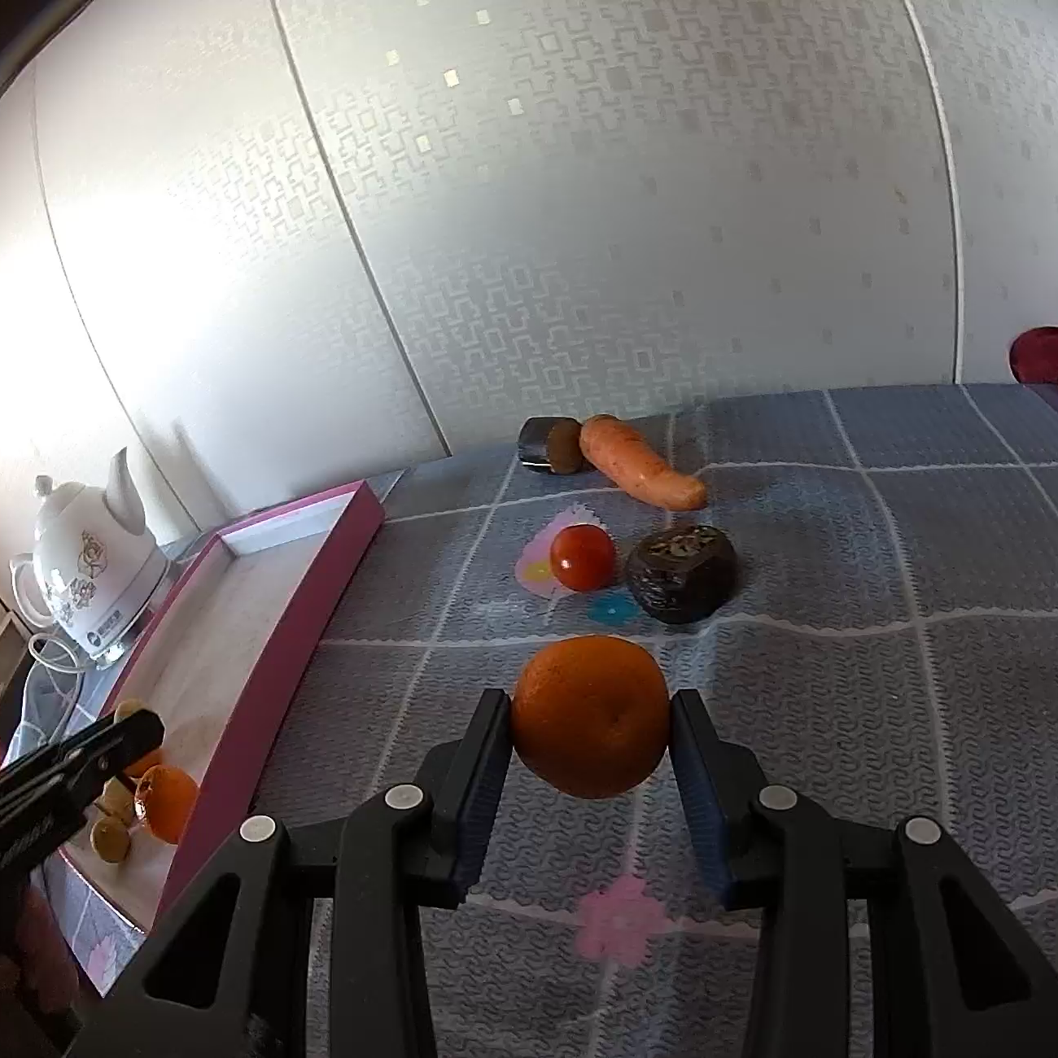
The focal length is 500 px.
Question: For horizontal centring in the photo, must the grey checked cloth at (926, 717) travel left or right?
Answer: left

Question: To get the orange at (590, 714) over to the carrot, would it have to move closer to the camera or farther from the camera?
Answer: farther

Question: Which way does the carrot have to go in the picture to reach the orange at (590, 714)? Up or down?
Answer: down

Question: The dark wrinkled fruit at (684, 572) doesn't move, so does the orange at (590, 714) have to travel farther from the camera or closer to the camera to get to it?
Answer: farther

